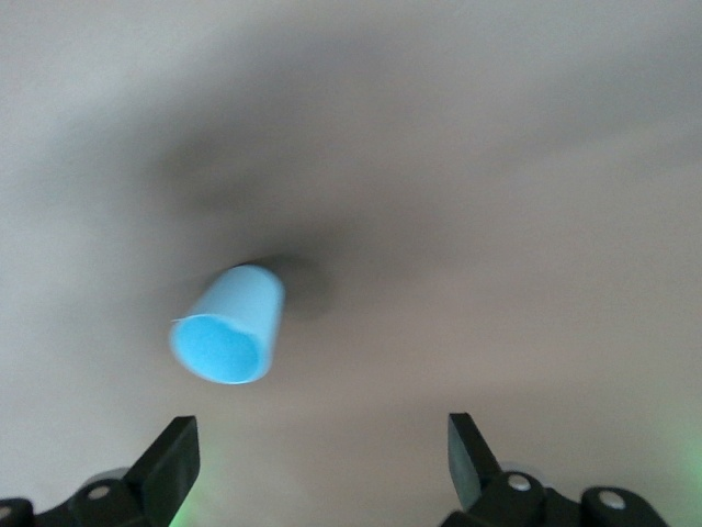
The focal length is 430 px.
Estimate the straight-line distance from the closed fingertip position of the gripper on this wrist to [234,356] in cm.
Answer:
20.8

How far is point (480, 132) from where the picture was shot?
301 mm

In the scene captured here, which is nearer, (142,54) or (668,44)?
(668,44)

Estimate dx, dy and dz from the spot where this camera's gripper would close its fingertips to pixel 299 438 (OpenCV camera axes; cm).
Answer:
(-5.8, 16.2, 37.7)

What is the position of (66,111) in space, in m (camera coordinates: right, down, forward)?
(-0.228, -0.122, 0.333)

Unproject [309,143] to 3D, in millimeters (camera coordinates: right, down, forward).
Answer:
(-33, -93, 324)

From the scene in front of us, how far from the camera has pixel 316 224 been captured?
0.36 metres

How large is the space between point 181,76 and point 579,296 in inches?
14.47

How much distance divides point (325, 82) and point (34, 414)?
0.63 meters

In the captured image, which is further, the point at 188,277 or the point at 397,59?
the point at 188,277

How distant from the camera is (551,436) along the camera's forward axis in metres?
0.48

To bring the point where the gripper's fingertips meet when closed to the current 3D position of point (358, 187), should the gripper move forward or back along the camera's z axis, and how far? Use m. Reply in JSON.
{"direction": "forward", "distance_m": 0.175}

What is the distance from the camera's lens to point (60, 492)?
0.72 metres

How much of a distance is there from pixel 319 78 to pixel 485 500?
0.904 feet

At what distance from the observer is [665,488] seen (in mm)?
503

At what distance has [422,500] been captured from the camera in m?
0.59

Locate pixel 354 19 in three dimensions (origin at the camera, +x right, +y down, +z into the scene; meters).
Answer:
(0.001, -0.159, 0.272)

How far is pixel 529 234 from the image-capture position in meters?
0.34

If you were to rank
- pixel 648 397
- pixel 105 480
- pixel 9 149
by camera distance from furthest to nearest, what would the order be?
pixel 648 397, pixel 9 149, pixel 105 480

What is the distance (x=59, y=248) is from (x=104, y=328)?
0.10m

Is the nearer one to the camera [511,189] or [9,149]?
[511,189]

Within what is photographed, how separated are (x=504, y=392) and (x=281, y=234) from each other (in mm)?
287

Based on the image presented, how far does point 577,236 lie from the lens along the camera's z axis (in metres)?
0.34

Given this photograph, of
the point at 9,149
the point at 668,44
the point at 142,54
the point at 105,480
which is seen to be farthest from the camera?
the point at 9,149

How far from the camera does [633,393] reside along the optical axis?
0.42 metres

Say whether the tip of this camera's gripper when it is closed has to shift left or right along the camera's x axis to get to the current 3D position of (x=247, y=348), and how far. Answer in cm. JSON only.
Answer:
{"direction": "left", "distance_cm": 7.8}

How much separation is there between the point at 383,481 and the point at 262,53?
0.54m
